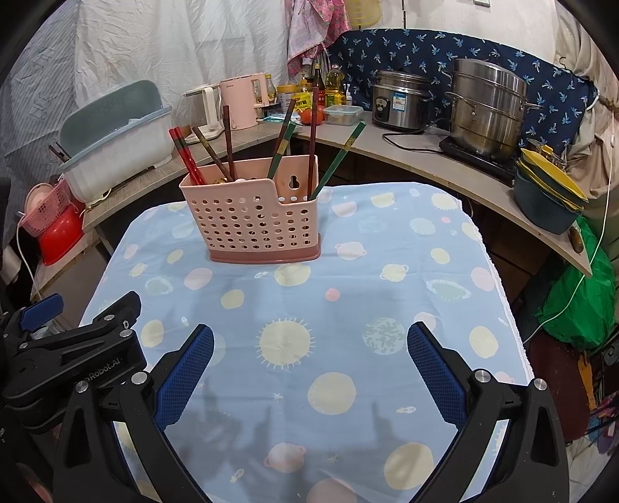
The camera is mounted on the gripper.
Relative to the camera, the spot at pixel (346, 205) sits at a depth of 454 millimeters.
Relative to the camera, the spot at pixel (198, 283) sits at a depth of 348 millimeters.
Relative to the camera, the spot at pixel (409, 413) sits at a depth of 199 millimeters.
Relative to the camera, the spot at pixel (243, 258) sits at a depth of 372 millimeters.
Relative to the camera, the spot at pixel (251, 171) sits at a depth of 325 millimeters.
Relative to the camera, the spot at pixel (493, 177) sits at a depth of 573 millimeters.
